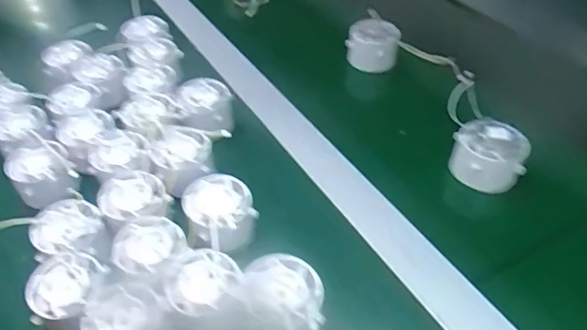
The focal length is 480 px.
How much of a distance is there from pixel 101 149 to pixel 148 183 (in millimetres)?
60

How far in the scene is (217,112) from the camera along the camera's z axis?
0.43 meters

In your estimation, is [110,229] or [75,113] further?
[75,113]

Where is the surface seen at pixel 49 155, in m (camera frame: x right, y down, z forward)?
(-0.206, -0.008, 0.384)

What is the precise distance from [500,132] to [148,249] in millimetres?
287

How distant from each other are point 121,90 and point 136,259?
20.4 centimetres

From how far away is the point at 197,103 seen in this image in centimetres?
43.6

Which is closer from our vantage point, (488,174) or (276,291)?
(276,291)

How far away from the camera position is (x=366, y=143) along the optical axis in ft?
2.01

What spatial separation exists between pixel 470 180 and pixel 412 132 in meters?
0.19

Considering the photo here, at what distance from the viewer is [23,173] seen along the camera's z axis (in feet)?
1.22

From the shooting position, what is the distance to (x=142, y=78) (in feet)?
1.52

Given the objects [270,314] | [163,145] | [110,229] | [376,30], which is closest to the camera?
[270,314]

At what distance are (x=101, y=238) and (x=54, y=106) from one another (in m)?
0.18

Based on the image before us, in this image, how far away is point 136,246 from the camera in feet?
1.07

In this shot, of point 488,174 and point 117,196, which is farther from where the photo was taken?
point 488,174

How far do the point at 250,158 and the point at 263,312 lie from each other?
0.635 ft

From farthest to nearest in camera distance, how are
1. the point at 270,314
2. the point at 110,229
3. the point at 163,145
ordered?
the point at 163,145 → the point at 110,229 → the point at 270,314

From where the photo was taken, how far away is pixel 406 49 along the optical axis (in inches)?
20.45

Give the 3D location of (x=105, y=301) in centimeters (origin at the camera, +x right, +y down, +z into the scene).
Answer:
(-12.1, 8.8, 29.4)

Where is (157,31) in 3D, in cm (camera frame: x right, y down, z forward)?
(-15.4, -15.0, 52.4)

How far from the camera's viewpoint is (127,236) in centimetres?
32.9

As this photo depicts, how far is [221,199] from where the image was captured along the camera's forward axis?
0.35 m
